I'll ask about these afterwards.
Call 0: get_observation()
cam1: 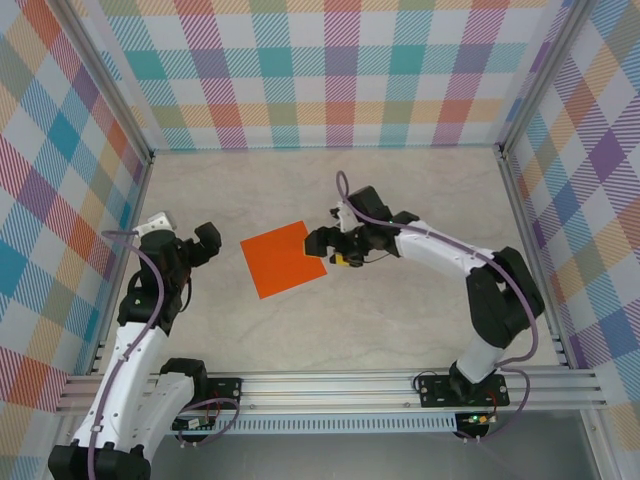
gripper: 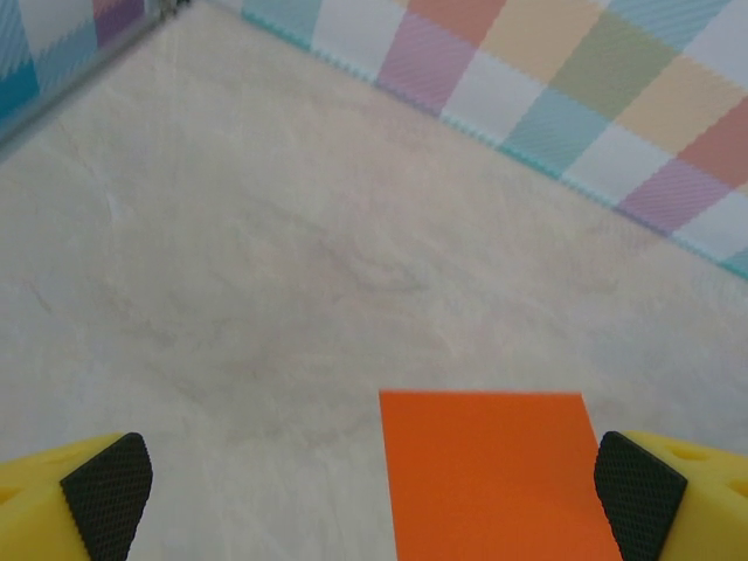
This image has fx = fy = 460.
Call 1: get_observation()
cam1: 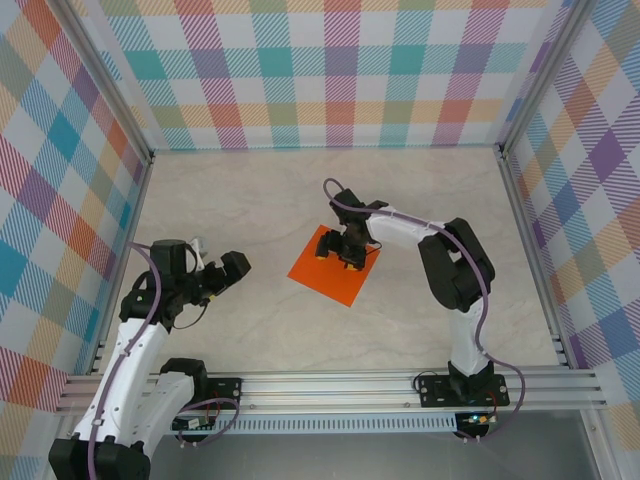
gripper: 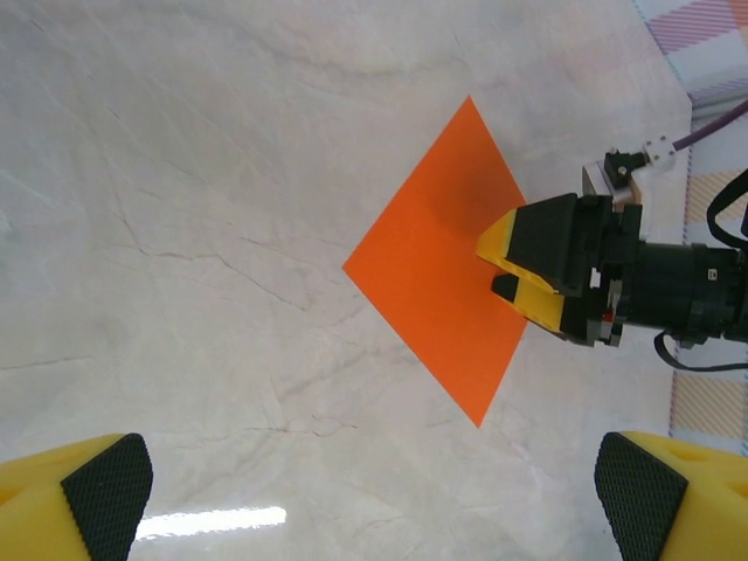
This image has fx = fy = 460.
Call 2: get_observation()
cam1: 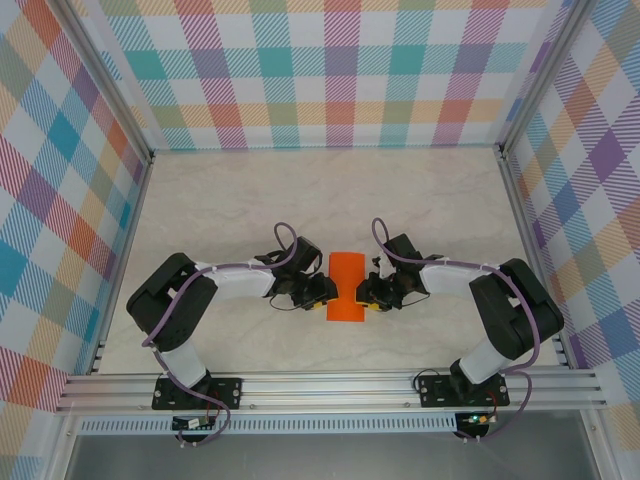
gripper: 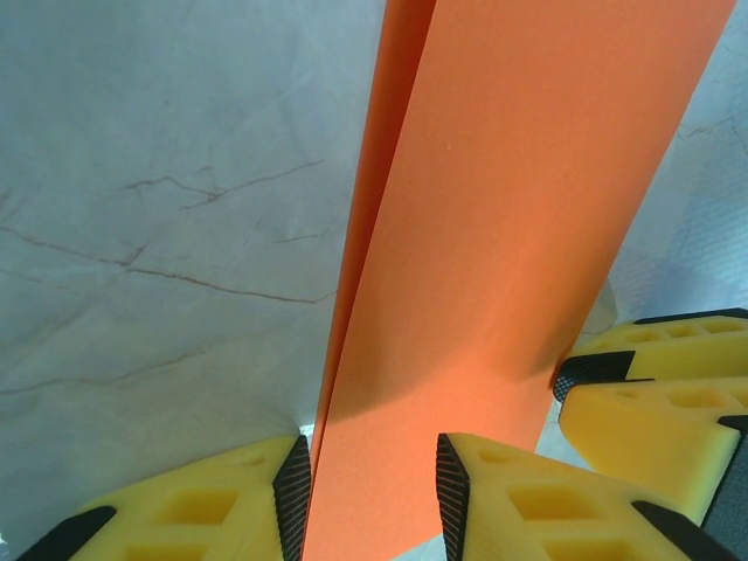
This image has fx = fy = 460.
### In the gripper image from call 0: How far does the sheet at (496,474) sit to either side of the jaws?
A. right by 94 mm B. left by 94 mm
A.

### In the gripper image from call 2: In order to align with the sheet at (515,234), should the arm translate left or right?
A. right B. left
A.

